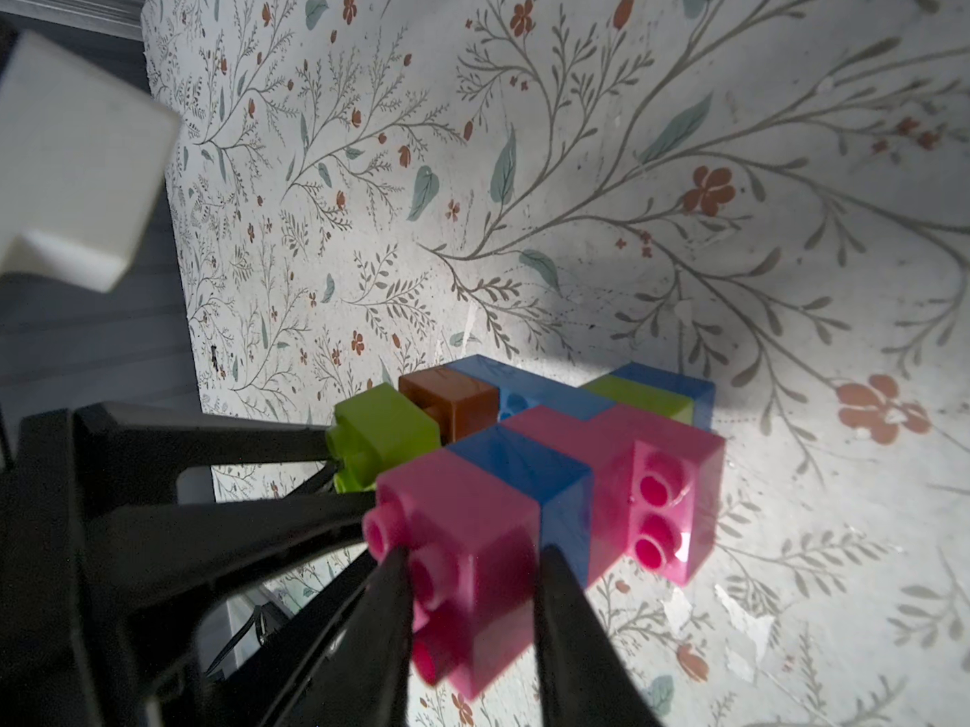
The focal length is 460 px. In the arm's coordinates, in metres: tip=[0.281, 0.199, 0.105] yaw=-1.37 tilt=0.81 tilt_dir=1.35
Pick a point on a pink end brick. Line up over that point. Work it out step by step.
Pink end brick: pixel (676, 451)
Spot straight below the gripper: (484, 570)
Offset right in the image ≈ 0.019 m
Offset up in the image ≈ 0.014 m
Image right, in the arm's axes = (cos(yaw), sin(yaw)) = (cos(-1.37), sin(-1.37)) = (0.199, -0.980)
Image up, in the arm's axes = (-sin(yaw), cos(yaw)) = (0.980, 0.199)
Move = offset right · image right + offset up · image up = 0.019 · (0.199, -0.980) + 0.014 · (0.980, 0.199) = (0.018, -0.016) m
Target = tip + move = (0.281, 0.199) + (0.018, -0.016) = (0.299, 0.183) m
Distance to move = √(0.018² + (-0.016)²) = 0.024 m
Lined up before moving (within 0.02 m)? 0.024 ≥ 0.02, so no
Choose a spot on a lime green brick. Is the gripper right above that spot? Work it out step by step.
Lime green brick: pixel (384, 431)
Spot straight below the gripper: (484, 570)
Offset right in the image ≈ -0.050 m
Offset up in the image ≈ 0.011 m
Image right, in the arm's axes = (cos(yaw), sin(yaw)) = (cos(-1.37), sin(-1.37)) = (0.199, -0.980)
Image up, in the arm's axes = (-sin(yaw), cos(yaw)) = (0.980, 0.199)
Move = offset right · image right + offset up · image up = -0.050 · (0.199, -0.980) + 0.011 · (0.980, 0.199) = (0.001, 0.051) m
Target = tip + move = (0.281, 0.199) + (0.001, 0.051) = (0.282, 0.250) m
Distance to move = √(0.001² + 0.051²) = 0.051 m
Lined up (within 0.02 m)? 0.051 ≥ 0.02, so no
